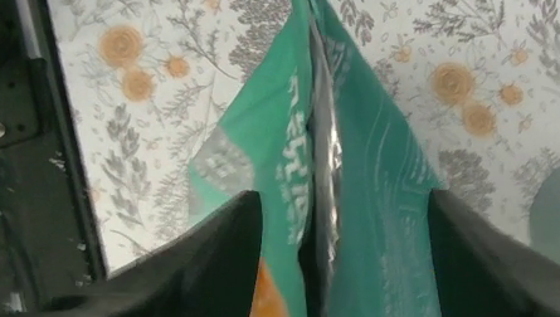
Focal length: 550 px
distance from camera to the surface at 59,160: 50.5 cm
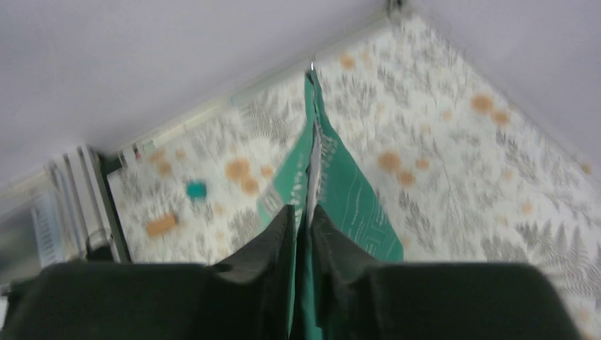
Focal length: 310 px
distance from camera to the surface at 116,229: 53.9 cm
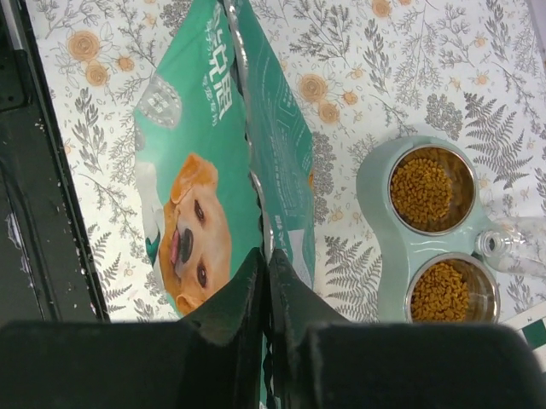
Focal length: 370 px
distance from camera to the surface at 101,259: 46.3 cm
